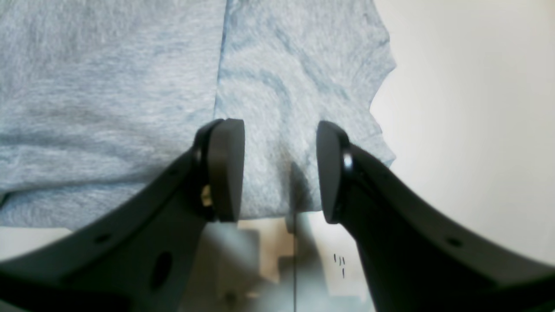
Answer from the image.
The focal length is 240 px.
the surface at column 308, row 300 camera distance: 171 millimetres
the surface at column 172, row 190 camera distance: 73 millimetres
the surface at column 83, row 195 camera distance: 147 millimetres
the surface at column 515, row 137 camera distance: 207 millimetres
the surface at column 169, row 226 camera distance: 71 millimetres
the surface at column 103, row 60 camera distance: 146 millimetres
